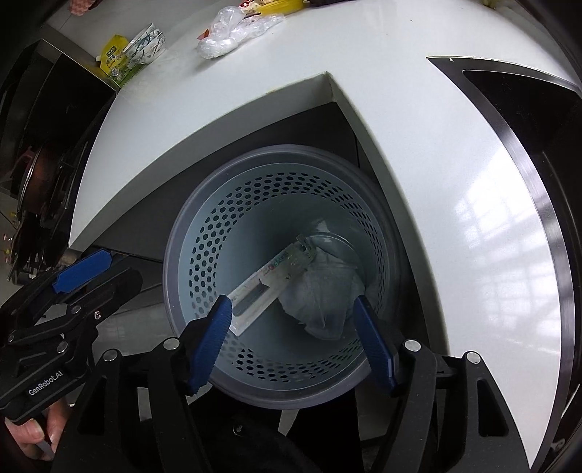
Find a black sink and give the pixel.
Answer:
(527, 108)

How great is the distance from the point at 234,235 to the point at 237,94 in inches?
8.14

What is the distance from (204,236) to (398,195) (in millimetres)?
250

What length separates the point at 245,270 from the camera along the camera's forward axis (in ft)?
1.255

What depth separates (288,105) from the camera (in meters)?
0.170

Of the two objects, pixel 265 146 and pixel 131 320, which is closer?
pixel 265 146

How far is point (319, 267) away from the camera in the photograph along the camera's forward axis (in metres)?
0.406

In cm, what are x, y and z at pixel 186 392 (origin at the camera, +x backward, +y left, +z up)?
(-6.0, 3.7, -5.1)

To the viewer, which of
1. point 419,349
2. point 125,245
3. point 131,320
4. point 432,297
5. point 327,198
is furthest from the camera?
point 131,320

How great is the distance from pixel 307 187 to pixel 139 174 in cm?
20.1

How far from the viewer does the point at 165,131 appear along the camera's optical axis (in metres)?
0.192

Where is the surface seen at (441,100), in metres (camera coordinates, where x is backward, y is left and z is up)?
(-0.105, -0.105, 0.103)

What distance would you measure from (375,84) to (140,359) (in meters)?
0.213

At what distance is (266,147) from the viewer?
8.58 inches

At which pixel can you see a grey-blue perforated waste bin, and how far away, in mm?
(174, 254), 250 mm

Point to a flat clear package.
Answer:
(269, 284)

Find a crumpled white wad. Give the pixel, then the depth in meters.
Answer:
(320, 295), 0.386 meters

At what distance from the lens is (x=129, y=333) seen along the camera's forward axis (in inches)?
49.64

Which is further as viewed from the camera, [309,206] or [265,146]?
[309,206]

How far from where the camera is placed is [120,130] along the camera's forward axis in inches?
10.32

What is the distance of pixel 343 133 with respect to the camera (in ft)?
0.710
